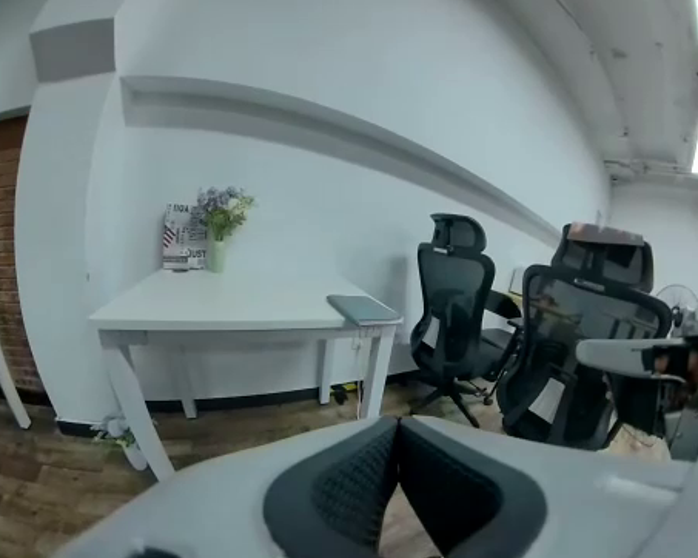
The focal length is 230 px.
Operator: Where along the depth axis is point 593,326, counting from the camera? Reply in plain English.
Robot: It's 0.45 metres away.
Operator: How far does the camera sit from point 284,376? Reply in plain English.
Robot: Maybe 1.22 metres.
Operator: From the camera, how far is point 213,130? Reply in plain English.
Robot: That's 0.86 metres.
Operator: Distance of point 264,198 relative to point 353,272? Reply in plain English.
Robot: The distance is about 0.56 metres.
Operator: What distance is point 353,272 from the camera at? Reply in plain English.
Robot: It's about 1.25 metres away.
